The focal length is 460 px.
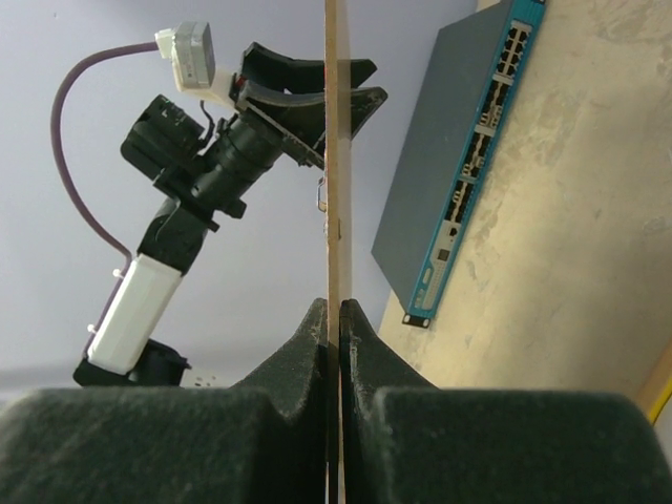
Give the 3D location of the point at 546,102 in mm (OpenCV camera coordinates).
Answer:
(240, -171, 518)

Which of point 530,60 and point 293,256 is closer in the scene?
point 530,60

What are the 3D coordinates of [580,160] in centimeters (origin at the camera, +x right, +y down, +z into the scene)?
(23.7, -8.9, 43.8)

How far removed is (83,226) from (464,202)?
0.704m

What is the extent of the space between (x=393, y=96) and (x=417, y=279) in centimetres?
39.3

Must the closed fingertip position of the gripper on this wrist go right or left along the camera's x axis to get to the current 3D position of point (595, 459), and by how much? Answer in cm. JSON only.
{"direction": "right", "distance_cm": 1.8}

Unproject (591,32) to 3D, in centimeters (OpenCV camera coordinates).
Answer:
(26.2, -22.6, 46.4)

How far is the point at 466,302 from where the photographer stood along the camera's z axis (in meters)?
0.593

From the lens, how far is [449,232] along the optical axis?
25.39 inches

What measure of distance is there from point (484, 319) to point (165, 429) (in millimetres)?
548

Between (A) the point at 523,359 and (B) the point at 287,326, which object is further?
(B) the point at 287,326

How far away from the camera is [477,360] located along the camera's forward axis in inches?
21.22

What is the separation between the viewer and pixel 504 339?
494 millimetres

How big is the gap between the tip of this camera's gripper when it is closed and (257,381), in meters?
0.069

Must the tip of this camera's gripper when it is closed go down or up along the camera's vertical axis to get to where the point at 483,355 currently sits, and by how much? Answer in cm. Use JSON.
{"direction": "down", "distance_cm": 10.3}

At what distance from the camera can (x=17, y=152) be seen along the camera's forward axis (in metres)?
0.826

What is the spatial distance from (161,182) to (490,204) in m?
0.400

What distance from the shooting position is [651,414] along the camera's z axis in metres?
0.292

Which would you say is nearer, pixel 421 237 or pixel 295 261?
pixel 421 237

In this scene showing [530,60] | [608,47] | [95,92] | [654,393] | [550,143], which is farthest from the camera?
[95,92]

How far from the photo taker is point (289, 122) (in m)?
0.395

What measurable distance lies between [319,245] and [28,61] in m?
0.607

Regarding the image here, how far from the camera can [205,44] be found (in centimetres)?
36.8

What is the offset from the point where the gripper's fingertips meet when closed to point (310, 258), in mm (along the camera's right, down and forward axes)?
(-52, -3, 784)

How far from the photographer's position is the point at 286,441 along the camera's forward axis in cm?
4.7

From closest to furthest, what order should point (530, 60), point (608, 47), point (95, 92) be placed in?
point (608, 47), point (530, 60), point (95, 92)

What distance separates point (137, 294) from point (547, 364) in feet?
1.411
